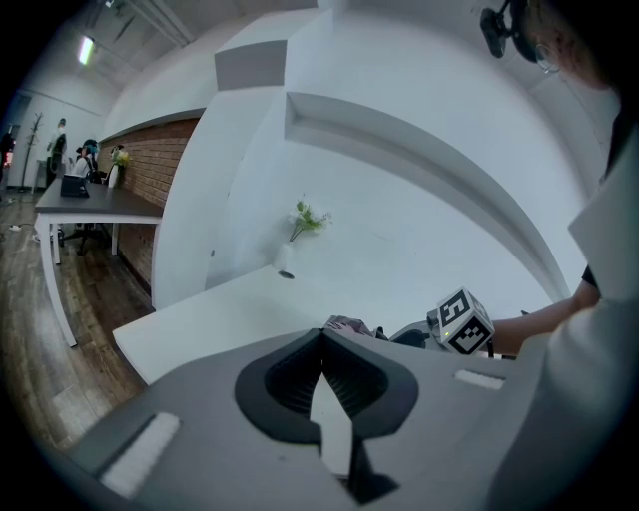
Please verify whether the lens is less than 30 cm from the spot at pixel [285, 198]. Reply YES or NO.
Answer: NO.
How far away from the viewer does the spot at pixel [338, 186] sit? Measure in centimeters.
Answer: 61
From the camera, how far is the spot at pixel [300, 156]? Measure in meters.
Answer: 0.61
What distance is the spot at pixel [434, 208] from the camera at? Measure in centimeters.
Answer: 56
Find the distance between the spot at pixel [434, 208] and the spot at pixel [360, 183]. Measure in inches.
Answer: 14
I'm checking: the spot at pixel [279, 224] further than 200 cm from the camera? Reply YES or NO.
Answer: NO.
